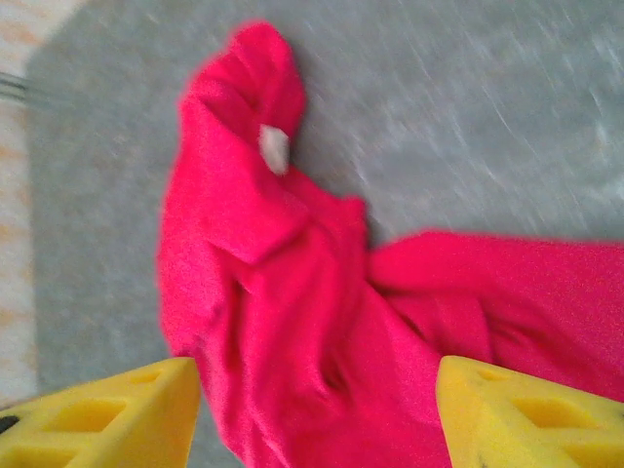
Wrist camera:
The point at x=20, y=34 is more remote from the camera than the point at x=492, y=152 by three hundred fifty-one millimetres.
The depth at the point at x=339, y=32 is two hundred seventy-eight millimetres.
Checking the point at x=271, y=162 against the point at x=179, y=79, the farther from the camera turns out to be the point at x=179, y=79.
